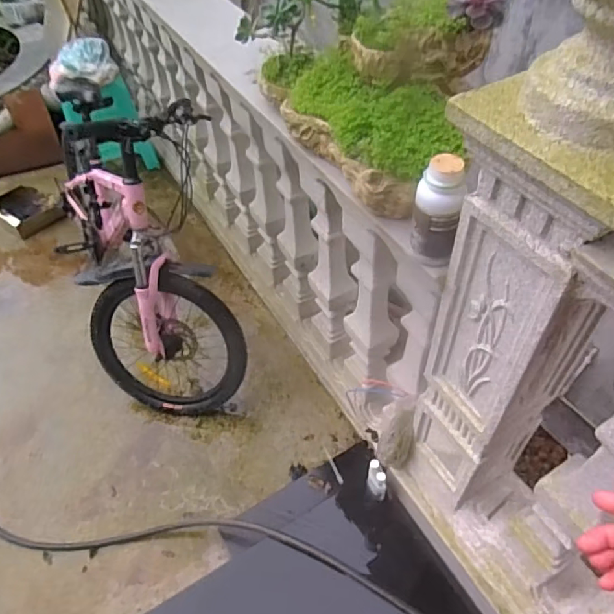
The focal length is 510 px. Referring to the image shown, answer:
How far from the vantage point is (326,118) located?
3.126 feet

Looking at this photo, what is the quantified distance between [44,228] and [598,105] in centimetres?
239.3

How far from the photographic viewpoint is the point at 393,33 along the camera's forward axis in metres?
0.81

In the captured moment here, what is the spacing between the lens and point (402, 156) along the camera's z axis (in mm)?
809

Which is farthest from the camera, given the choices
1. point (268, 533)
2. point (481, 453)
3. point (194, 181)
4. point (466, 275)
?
point (194, 181)

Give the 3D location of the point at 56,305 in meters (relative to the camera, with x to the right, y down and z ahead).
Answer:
(-0.957, -0.004, 2.017)

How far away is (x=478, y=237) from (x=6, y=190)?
2381 millimetres

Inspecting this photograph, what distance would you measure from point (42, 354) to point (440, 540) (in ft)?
4.78

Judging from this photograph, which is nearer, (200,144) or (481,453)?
(481,453)

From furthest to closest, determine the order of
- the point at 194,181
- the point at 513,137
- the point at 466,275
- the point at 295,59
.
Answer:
the point at 194,181, the point at 295,59, the point at 466,275, the point at 513,137

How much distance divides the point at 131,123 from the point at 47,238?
1.47m

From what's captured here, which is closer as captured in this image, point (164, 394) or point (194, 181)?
point (164, 394)

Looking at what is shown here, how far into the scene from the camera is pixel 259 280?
199.4cm

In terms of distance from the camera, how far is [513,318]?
0.74 m

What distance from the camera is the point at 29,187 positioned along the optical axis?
96.32 inches

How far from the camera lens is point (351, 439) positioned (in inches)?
63.37

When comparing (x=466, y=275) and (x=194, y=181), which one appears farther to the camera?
(x=194, y=181)

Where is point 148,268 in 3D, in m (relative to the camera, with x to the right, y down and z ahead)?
(-0.430, -0.105, 1.423)

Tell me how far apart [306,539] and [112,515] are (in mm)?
592

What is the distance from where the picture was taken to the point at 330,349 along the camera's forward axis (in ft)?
5.58

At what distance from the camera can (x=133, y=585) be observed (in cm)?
138.1

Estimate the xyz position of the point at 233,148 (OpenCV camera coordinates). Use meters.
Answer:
(-0.248, -0.537, 1.764)

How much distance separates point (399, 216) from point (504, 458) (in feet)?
2.15
